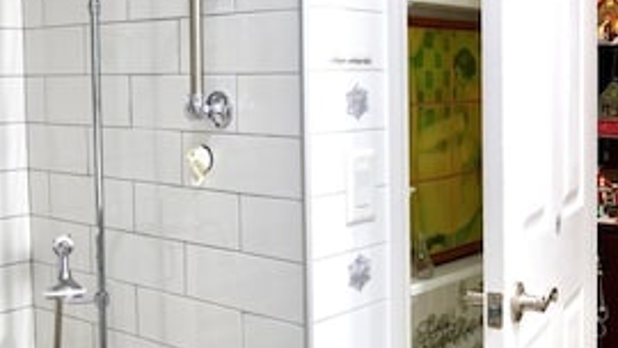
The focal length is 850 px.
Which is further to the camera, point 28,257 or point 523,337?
point 28,257

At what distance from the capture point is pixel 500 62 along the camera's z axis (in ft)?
4.32

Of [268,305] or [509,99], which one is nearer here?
[509,99]

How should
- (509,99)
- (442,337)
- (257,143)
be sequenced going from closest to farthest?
(509,99) → (257,143) → (442,337)

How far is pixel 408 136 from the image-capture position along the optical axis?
5.66 feet

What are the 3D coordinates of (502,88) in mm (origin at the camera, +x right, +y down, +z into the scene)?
(309, -137, 1320)

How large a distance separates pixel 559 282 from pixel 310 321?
52 cm

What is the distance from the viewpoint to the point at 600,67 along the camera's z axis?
3.34m

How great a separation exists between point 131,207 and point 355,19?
665 millimetres

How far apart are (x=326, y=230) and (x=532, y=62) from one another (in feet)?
1.56

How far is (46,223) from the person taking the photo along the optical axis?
2134 mm

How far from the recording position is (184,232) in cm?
177

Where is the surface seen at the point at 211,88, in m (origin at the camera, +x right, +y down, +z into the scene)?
(-0.18, -0.17, 1.66)

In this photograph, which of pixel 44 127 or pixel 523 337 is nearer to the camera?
pixel 523 337

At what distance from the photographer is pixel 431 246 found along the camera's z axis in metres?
1.92

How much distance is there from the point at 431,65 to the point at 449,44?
0.09m

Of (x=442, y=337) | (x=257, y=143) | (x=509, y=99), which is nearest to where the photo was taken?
(x=509, y=99)

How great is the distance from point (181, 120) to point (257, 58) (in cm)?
26

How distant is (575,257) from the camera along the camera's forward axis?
5.97 feet

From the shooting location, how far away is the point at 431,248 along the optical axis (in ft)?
6.28

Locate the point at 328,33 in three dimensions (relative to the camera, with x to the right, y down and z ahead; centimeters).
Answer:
(4, -25, 151)

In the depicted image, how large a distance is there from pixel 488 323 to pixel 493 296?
1.8 inches

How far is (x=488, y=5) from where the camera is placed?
1315 mm
